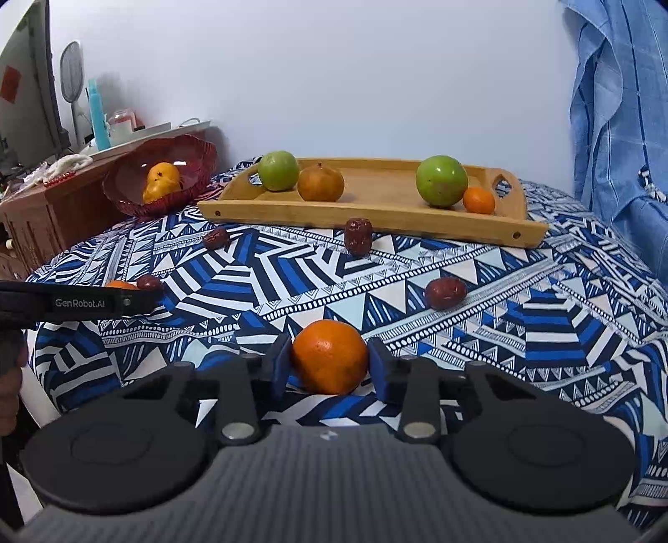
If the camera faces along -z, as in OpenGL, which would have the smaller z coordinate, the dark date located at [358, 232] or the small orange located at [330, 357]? the dark date
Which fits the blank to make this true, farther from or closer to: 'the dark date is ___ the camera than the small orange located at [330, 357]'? farther from
